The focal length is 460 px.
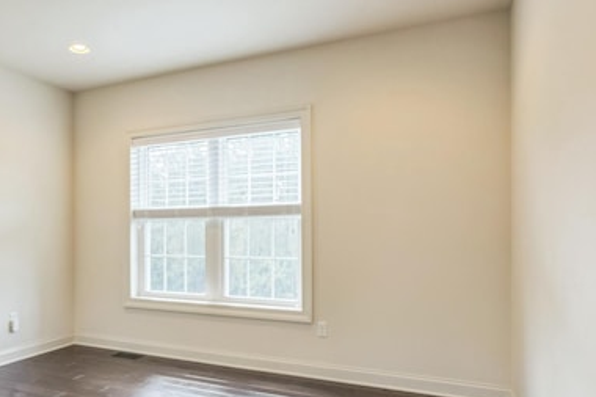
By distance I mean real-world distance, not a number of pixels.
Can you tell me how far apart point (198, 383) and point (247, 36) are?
2748 millimetres

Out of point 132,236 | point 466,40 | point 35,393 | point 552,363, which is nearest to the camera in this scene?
point 552,363

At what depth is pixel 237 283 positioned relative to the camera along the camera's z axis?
4.06 m

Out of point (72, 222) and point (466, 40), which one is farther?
point (72, 222)

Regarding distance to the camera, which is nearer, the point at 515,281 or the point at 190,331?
the point at 515,281

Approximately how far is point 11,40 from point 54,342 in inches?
112

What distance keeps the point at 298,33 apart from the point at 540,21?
5.57 feet

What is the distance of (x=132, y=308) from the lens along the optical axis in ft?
14.0

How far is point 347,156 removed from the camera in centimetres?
376

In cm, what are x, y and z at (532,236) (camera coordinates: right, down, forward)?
(122, 21, 267)

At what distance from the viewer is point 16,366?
360cm

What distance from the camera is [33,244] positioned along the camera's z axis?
4.05m

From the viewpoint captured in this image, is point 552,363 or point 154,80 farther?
point 154,80

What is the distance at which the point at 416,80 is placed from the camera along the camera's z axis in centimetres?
364

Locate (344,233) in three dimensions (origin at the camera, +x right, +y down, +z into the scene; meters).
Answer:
(0.34, 0.28, 3.72)

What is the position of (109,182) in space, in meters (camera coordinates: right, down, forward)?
(-1.95, -0.16, 4.45)

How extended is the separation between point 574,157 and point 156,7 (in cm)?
258

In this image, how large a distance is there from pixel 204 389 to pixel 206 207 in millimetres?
1628

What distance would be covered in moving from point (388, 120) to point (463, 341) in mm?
1707

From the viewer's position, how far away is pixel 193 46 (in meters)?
3.74

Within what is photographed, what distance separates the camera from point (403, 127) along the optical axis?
3.64 metres

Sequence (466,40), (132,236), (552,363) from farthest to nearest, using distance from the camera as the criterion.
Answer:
1. (132,236)
2. (466,40)
3. (552,363)

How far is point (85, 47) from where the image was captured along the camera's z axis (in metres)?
3.61
